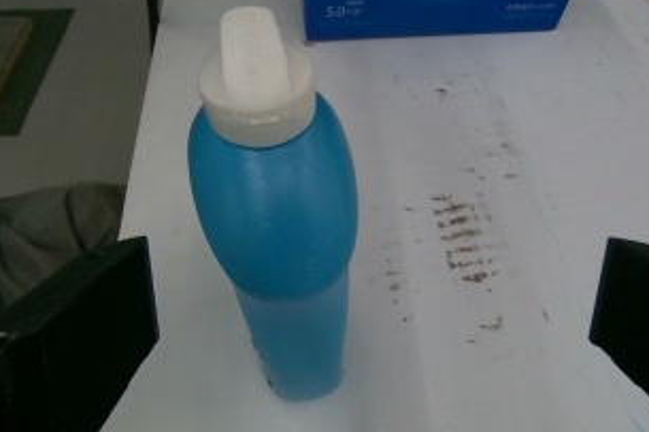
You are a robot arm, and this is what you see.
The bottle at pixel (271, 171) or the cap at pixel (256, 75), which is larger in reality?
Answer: the bottle
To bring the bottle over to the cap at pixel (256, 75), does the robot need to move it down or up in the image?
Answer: up
